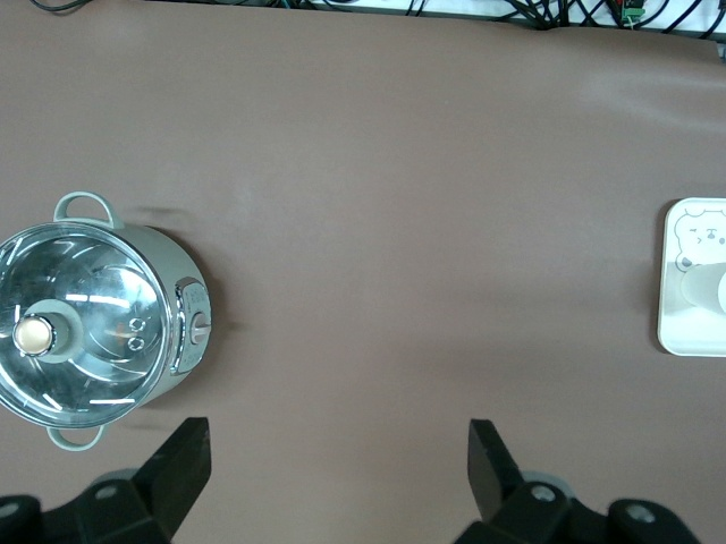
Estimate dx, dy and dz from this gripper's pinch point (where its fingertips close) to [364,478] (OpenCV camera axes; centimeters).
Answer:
(0.8, 23.5, 47.9)

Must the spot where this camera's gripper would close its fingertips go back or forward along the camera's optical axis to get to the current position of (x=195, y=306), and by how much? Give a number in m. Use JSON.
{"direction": "forward", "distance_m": 0.387}

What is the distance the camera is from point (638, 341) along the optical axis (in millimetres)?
624

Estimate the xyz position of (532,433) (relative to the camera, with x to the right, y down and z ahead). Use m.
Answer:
(0.241, 0.227, 0.634)

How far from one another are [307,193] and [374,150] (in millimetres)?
112

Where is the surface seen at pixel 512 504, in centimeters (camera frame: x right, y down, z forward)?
(3.4, 5.3, 10.2)

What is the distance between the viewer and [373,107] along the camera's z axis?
0.614 m

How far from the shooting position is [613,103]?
606 millimetres

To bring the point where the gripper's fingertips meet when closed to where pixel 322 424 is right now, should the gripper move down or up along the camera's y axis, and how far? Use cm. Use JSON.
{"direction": "down", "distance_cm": 15.3}

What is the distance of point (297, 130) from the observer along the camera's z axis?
2.028 ft

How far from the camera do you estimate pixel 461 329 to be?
629 mm

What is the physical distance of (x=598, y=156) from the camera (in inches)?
24.04

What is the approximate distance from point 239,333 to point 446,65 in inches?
18.88

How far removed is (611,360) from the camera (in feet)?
2.056

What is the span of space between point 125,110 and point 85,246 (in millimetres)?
214

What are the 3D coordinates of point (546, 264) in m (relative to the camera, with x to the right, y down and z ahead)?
(0.254, -0.017, 0.621)

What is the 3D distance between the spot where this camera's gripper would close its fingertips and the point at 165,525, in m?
0.063

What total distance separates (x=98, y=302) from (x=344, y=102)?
0.423 metres

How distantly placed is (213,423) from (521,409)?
44.9cm

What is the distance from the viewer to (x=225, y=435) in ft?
2.118

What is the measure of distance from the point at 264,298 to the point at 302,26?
1.267 feet

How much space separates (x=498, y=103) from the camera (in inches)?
23.99
